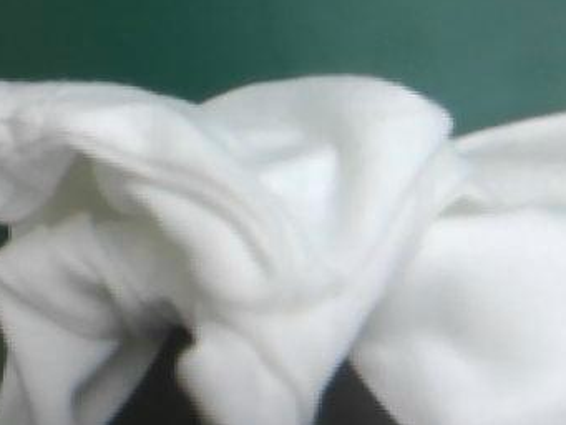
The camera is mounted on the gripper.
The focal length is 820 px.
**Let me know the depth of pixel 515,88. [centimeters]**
approx. 14.6 centimeters

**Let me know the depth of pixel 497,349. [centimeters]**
approx. 12.2 centimeters

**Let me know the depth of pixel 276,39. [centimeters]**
approx. 15.1 centimeters

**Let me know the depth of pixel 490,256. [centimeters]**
approx. 12.3 centimeters

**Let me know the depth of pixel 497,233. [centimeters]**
approx. 12.4 centimeters

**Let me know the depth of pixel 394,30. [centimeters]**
approx. 14.8 centimeters

